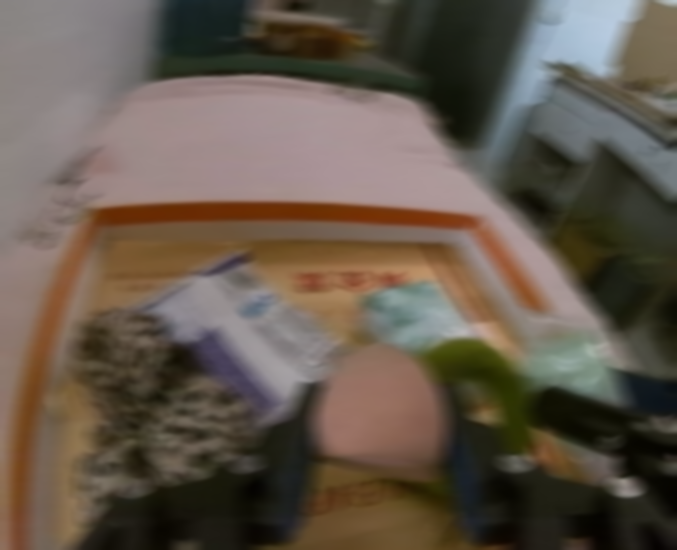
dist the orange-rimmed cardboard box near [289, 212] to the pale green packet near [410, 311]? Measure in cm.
11.3
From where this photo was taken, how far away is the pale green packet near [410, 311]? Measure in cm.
19.0
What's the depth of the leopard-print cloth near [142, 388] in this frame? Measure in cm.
12.3
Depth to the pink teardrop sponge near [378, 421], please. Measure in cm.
8.4
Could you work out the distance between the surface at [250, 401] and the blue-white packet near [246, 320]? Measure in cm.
4.3
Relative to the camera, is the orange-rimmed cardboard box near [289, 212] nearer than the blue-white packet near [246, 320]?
No.
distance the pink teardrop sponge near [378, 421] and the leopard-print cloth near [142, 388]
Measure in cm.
9.3
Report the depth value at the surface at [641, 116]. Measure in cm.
79.9
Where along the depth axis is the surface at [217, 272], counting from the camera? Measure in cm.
20.3
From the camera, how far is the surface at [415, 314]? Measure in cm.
18.8
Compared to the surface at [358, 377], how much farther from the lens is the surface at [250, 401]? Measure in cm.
4.7
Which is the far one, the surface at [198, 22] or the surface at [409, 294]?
surface at [198, 22]
